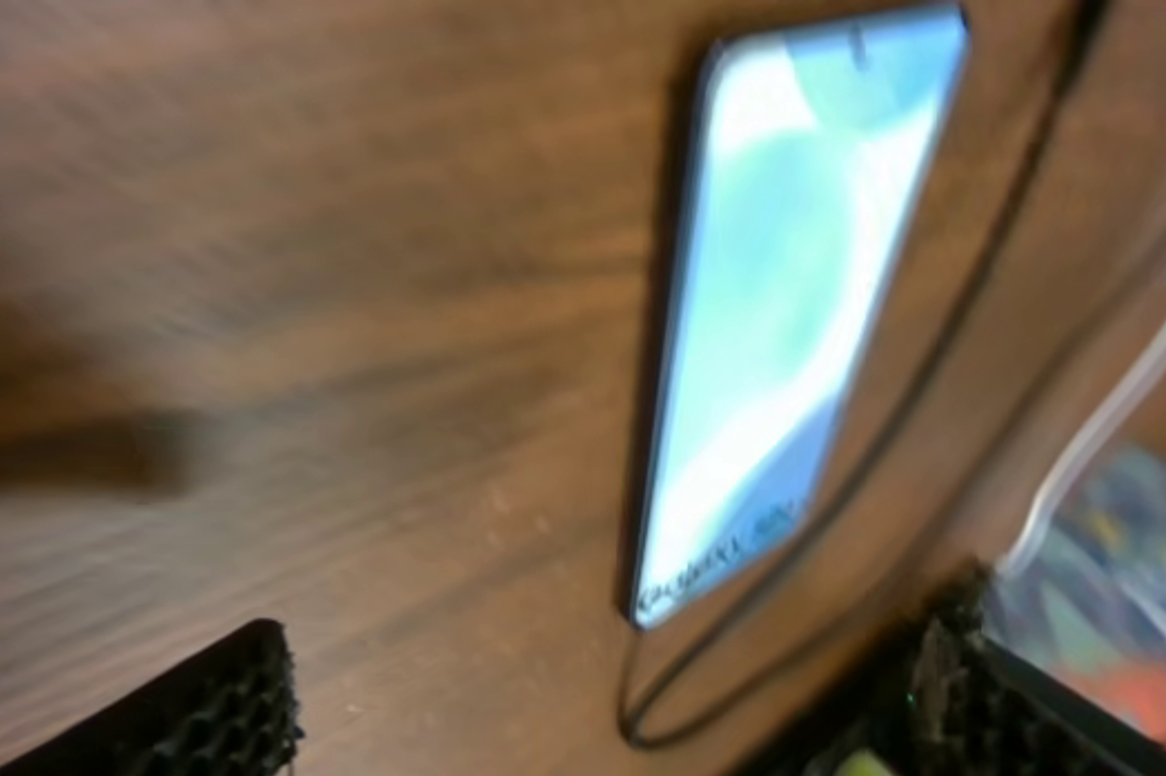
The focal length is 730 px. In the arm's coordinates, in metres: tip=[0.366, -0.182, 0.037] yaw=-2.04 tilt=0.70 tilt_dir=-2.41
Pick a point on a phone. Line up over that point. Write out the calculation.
Phone: pixel (826, 96)
Where the gripper would land: (402, 453)
Error right in the picture ≈ 0.089 m
Error up in the picture ≈ 0.046 m
Picture right, in the arm's axes = (cos(yaw), sin(yaw)) = (cos(-2.04), sin(-2.04)) = (-0.452, -0.892)
Picture up, in the arm's axes = (-sin(yaw), cos(yaw)) = (0.892, -0.452)
Move = error right × picture right + error up × picture up = 0.089 × (-0.452, -0.892) + 0.046 × (0.892, -0.452) = (0.001, -0.100) m
Goal = tip + move = (0.366, -0.182) + (0.001, -0.100) = (0.367, -0.282) m
Length of the move = √(0.001² + (-0.100)²) = 0.100 m
Lined up already (within 0.02 m)? 0.100 ≥ 0.02, so no
